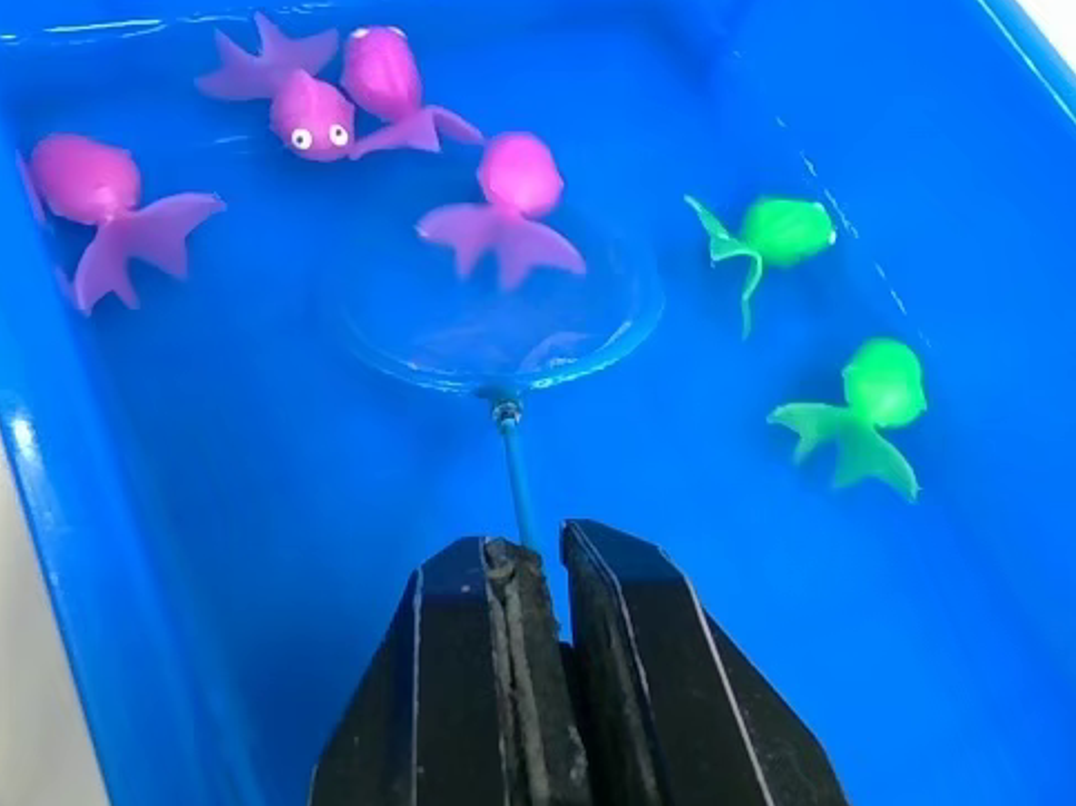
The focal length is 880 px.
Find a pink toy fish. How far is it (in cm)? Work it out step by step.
Pixel: (520, 181)
Opposite edges: (421, 237), (557, 200)
Apparent size = sqrt((557 - 421)**2 + (237 - 200)**2) = 141 px
Physical size ~ 3.1 cm
Depth = focal length * physical size / apparent size = 880 * 3.1 / 141 = 19.3 cm
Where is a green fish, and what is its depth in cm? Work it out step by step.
Pixel: (883, 375)
Opposite edges: (781, 407), (912, 420)
Apparent size = sqrt((912 - 781)**2 + (420 - 407)**2) = 132 px
Physical size ~ 2.9 cm
Depth = focal length * physical size / apparent size = 880 * 2.9 / 132 = 19.3 cm
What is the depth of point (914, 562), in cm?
18.7
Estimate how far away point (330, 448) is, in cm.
16.8
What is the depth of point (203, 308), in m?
0.176
